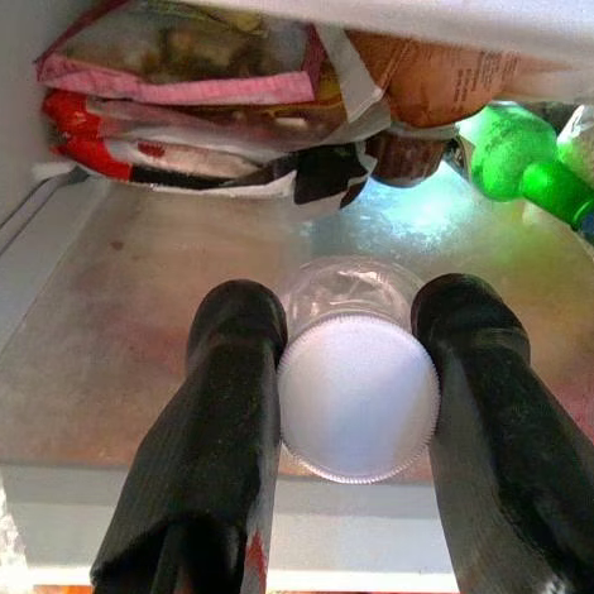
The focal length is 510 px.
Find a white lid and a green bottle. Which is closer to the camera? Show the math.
White lid: at (357, 397), depth ≈ 8.4 cm
Green bottle: at (531, 172), depth ≈ 35.4 cm
Compare the depths: 8.4 < 35.4
Answer: white lid
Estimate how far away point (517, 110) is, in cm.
35.5
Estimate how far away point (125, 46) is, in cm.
29.5
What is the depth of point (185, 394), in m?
0.070
